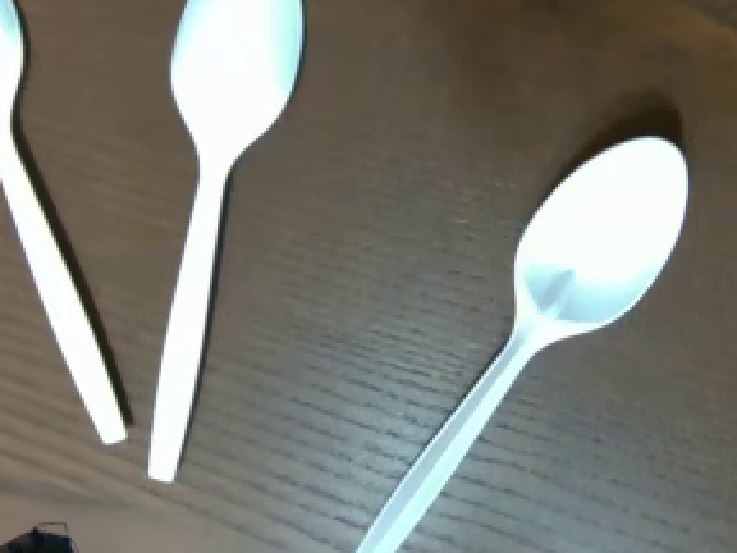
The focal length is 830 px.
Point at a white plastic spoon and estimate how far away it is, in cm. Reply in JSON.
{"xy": [602, 231], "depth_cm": 22.8}
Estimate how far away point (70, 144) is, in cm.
25.3
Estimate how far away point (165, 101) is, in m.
0.25
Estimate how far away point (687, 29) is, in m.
0.23
